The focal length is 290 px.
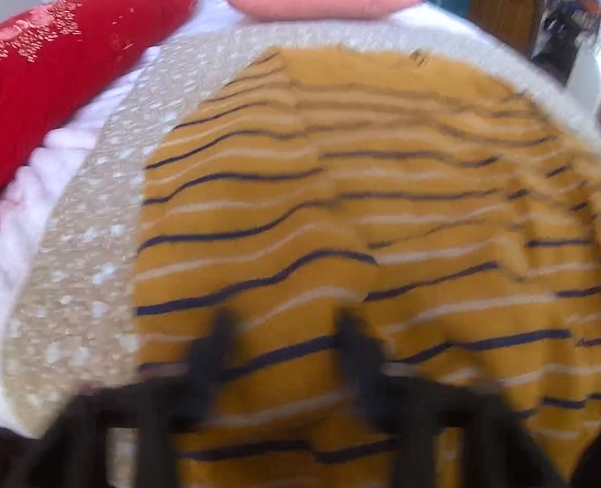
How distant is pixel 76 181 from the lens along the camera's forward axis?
0.694 feet

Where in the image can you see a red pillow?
[16,112]

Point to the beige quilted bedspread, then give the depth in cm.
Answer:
[96, 215], 18.6 cm

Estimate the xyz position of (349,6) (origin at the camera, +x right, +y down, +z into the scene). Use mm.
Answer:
(108, -478, 432)

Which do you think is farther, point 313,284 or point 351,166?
point 351,166

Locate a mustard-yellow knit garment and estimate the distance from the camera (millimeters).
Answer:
[383,225], 169 millimeters

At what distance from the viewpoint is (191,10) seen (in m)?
0.634

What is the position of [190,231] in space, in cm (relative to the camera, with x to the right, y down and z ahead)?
(-6.4, -0.7, 16.0)

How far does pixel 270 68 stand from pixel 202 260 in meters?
0.258

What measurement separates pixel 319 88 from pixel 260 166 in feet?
0.482

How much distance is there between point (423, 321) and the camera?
128 millimetres

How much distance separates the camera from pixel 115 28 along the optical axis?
0.974 feet

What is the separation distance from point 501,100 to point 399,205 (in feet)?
0.787

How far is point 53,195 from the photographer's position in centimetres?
21.0

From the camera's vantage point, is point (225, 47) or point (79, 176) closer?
point (79, 176)

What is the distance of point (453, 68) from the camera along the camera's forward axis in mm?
301

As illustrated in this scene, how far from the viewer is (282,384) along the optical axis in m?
0.108

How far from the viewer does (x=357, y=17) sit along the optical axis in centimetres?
46.4

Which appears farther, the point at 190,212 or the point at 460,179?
the point at 460,179

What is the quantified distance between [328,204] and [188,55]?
0.393 metres
